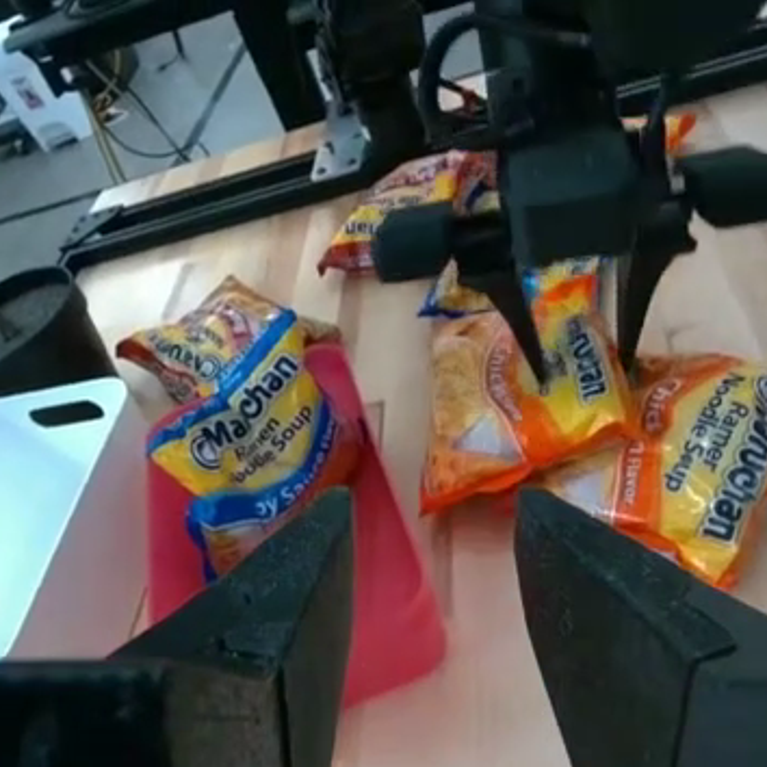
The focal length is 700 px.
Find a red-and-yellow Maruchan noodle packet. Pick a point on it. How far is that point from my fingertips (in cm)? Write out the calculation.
Where the fingertips would meet: at (437, 518), depth ≈ 11.0 cm
Red-and-yellow Maruchan noodle packet: at (512, 423), depth ≈ 35.6 cm
Ahead = object depth - fingertip depth = 35.6 - 11.0 = 24.6 cm
Right of the fingertips ≈ 6.1 cm
Down from the fingertips ≈ -0.5 cm
Straight-line distance = √(ahead² + right² + down²) = √(24.6² + 6.1² + (-0.5)²) = 25.3 cm
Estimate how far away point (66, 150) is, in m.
4.253
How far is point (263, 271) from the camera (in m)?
0.631
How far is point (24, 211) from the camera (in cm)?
371.0
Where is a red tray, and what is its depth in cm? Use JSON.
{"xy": [397, 622], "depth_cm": 28.2}
